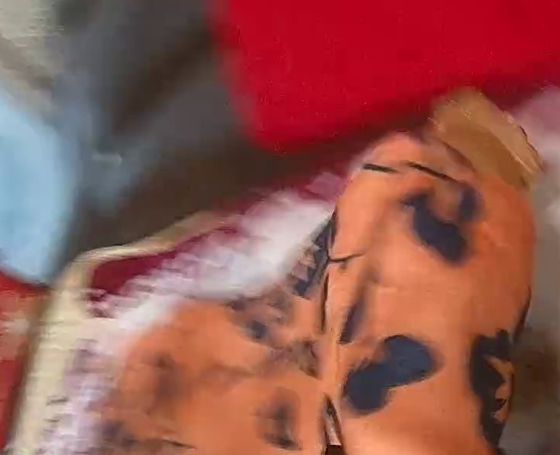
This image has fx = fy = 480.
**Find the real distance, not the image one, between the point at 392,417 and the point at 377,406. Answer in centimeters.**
0.4 centimeters

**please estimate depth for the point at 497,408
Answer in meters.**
0.088 meters

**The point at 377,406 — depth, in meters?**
0.089 meters

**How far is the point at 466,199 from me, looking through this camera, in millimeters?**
111 millimeters

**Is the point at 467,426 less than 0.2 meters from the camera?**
Yep

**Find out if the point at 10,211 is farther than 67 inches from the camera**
Nope

